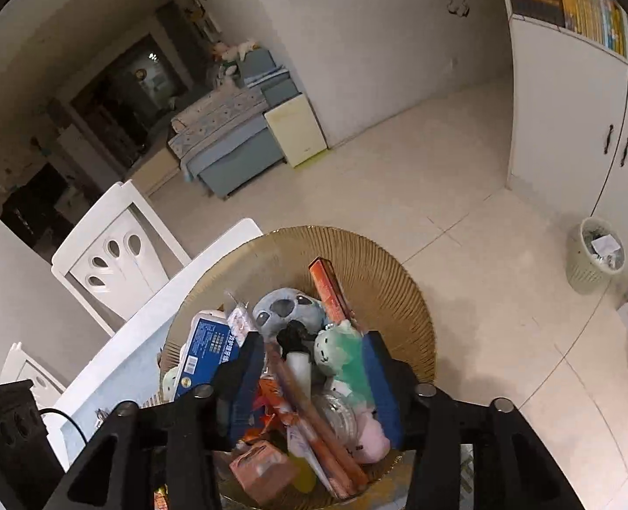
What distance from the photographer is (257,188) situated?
1878 mm

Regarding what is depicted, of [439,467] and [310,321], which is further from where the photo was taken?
[310,321]

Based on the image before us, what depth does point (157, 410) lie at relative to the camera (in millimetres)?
66

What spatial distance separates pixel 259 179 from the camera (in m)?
1.950

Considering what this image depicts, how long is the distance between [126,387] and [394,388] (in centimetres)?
46.6

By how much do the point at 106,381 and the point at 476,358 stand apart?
3.666ft

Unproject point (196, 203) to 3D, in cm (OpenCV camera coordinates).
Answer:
(-97.3, -43.6, 208.5)

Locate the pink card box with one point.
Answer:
(262, 472)

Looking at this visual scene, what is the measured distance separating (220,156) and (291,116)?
0.559 m

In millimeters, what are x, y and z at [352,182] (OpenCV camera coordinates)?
(232, -434, 1577)

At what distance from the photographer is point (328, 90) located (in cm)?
157.7

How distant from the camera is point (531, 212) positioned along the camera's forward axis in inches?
41.57

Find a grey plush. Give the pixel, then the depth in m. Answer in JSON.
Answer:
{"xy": [286, 310], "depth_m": 0.243}

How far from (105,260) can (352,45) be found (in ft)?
6.020

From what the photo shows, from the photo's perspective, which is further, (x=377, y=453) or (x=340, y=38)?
(x=340, y=38)

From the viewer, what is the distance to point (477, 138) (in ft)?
4.842

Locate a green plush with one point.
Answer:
[343,353]

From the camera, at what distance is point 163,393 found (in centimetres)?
21.7

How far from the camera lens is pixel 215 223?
1.804 meters

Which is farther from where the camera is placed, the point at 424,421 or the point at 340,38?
the point at 340,38
